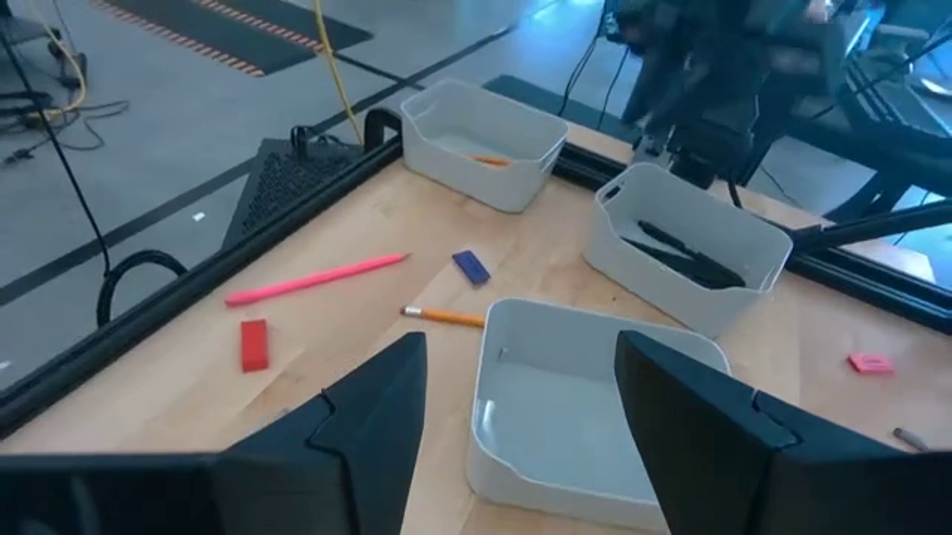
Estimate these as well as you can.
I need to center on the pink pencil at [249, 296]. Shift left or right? Left
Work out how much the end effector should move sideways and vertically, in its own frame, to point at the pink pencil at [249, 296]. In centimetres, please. Left 22.4 cm and down 11.6 cm
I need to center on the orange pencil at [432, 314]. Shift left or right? Left
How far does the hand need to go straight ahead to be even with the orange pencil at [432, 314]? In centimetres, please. About 32.6 cm
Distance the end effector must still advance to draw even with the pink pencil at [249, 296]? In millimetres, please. About 310 mm
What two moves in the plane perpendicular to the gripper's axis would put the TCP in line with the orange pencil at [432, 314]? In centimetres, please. Left 5.7 cm and down 14.2 cm
